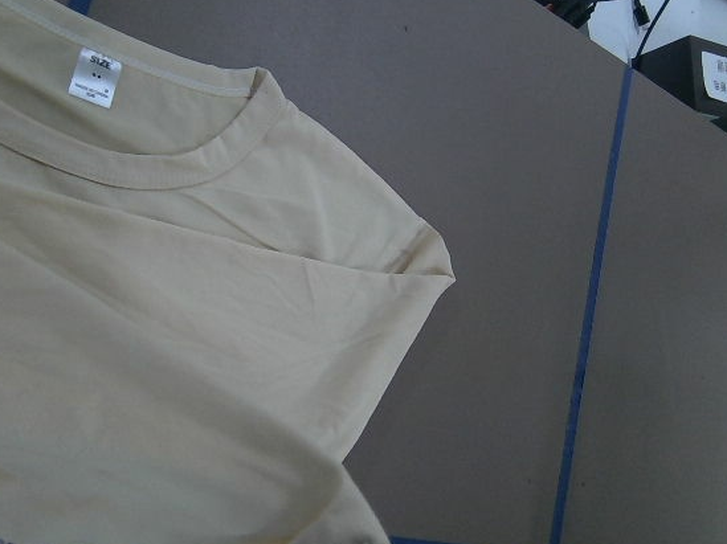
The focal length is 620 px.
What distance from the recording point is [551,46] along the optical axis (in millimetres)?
484

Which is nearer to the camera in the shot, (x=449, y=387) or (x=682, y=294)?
(x=449, y=387)

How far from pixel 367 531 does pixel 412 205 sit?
0.245 m

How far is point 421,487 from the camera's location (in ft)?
1.289

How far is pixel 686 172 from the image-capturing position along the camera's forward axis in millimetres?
565

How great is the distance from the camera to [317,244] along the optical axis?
0.365 m

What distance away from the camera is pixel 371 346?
0.363 m

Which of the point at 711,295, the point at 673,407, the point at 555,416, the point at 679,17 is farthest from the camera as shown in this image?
the point at 679,17

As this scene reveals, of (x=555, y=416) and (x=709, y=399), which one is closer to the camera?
(x=555, y=416)

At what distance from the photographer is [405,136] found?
0.406 m

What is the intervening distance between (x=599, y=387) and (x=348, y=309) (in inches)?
9.23

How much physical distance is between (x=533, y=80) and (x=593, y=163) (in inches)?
3.40

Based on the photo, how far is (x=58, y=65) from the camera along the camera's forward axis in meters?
0.298

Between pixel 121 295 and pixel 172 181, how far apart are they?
6.6 cm

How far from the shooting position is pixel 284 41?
14.34 inches

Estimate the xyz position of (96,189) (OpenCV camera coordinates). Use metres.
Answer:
(-0.134, -0.041, 0.304)

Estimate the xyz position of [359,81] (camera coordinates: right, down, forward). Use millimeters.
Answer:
(-3, -121, 390)

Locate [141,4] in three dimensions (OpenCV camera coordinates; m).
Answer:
(-0.118, -0.142, 0.322)

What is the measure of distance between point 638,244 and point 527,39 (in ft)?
0.635

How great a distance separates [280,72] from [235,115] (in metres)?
0.042

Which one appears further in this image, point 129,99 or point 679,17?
point 679,17

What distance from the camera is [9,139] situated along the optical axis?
28.5 centimetres

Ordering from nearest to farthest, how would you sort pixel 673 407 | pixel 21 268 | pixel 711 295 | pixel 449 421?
pixel 21 268, pixel 449 421, pixel 673 407, pixel 711 295
